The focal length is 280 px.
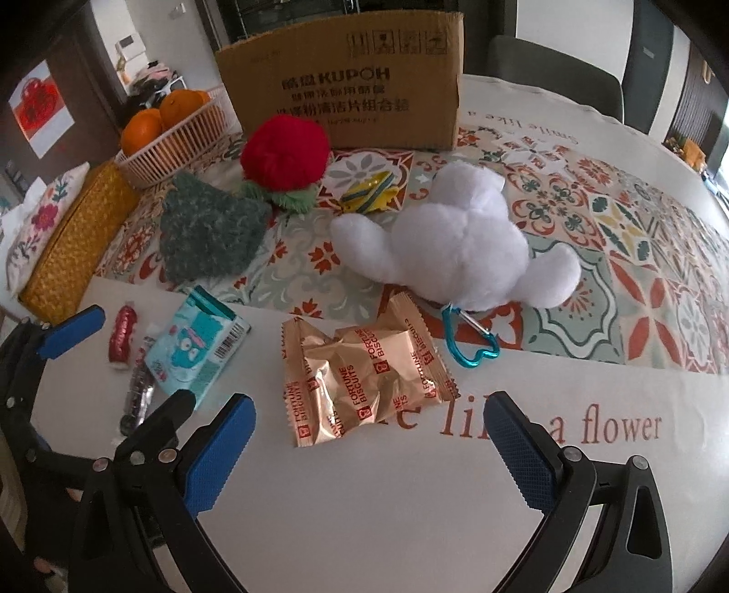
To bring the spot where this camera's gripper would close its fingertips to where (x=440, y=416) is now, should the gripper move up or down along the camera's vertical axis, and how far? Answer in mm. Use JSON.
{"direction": "down", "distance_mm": 19}

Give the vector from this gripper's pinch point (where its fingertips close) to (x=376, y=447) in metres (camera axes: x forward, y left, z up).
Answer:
(0.010, -0.003, -0.035)

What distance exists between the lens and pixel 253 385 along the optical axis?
0.533 feet

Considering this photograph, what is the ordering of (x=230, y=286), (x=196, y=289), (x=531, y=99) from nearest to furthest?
(x=196, y=289), (x=230, y=286), (x=531, y=99)

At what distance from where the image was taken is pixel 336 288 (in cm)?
18.6

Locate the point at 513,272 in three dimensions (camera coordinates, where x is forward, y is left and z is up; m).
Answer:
(0.133, -0.076, 0.022)

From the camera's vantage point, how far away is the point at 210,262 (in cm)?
19.4

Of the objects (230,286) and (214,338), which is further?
(230,286)

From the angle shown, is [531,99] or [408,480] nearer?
[408,480]

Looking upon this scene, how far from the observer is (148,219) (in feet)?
0.910

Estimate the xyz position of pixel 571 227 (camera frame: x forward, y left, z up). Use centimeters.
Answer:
(19.0, -17.7, 7.5)

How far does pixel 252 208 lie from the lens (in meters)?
0.198

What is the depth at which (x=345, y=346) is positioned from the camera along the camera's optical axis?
0.426ft

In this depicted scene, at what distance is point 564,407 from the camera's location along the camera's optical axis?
0.434 ft

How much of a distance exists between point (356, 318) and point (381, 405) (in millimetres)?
63

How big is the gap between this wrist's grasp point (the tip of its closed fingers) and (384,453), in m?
0.040

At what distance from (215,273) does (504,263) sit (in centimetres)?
20.3

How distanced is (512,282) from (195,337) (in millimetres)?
188

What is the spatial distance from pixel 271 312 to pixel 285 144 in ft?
0.431

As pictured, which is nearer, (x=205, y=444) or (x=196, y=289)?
(x=205, y=444)

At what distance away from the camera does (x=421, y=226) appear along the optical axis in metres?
0.140

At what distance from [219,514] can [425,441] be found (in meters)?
0.138

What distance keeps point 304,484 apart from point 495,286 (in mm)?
149

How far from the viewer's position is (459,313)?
167 millimetres

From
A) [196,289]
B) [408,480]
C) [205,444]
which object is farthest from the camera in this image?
[196,289]

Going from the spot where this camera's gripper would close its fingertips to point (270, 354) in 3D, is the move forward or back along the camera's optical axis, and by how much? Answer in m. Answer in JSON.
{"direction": "forward", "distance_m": 0.041}

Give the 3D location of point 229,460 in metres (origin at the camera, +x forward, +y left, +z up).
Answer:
(0.081, 0.049, -0.052)
